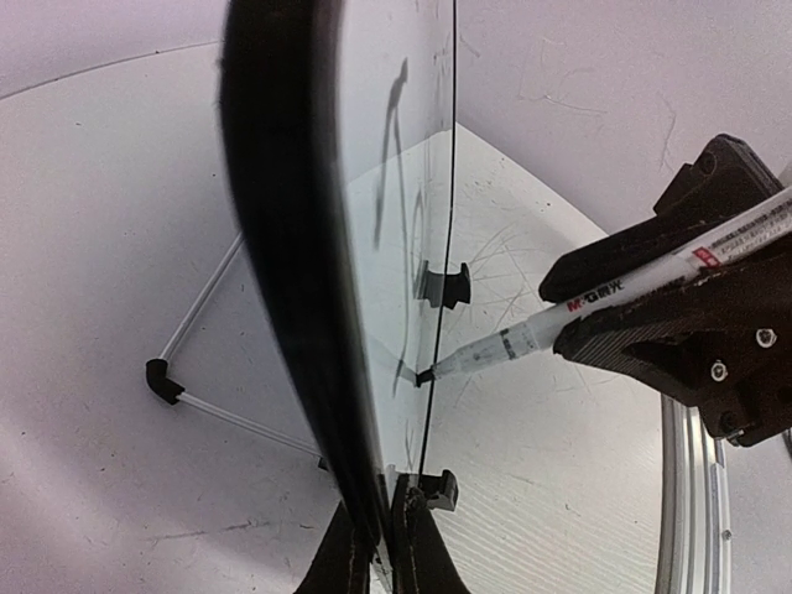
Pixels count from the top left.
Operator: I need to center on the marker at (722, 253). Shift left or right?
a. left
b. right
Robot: b.
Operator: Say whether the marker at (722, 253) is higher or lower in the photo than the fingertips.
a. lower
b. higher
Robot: b.
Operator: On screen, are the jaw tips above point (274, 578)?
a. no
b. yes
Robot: b.
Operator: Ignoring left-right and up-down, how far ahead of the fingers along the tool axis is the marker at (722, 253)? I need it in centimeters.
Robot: 1.4 centimeters
